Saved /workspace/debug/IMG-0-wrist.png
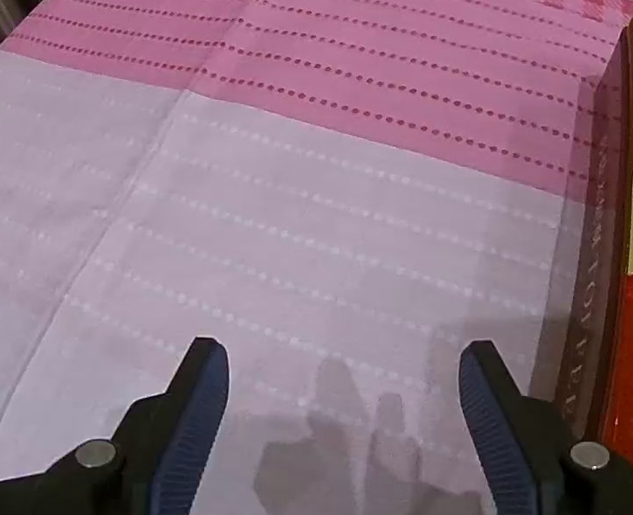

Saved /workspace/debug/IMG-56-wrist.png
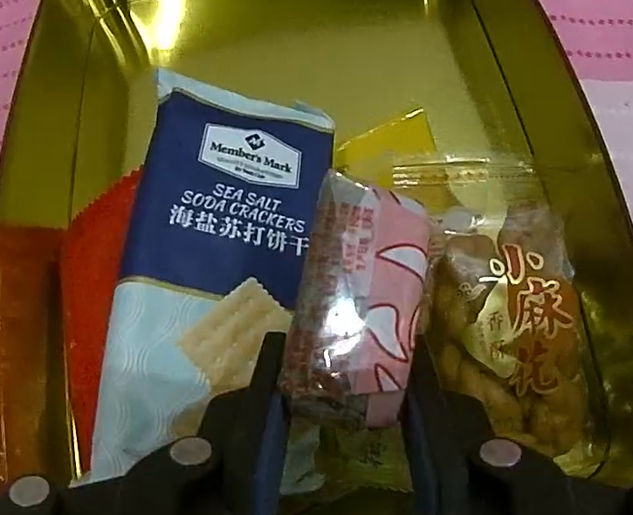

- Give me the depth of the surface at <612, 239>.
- 12.8cm
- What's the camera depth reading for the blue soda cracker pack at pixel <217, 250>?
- 13.4cm
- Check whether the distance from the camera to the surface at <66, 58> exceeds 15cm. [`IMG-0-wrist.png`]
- yes
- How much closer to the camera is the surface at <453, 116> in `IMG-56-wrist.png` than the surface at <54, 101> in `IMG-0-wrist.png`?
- 7.1cm
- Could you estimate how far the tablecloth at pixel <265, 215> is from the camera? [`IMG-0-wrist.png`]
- 22.3cm
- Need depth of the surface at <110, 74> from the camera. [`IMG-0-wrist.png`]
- 26.7cm
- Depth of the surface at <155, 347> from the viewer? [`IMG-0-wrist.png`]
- 20.2cm
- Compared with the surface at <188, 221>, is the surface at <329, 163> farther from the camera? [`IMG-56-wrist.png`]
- yes
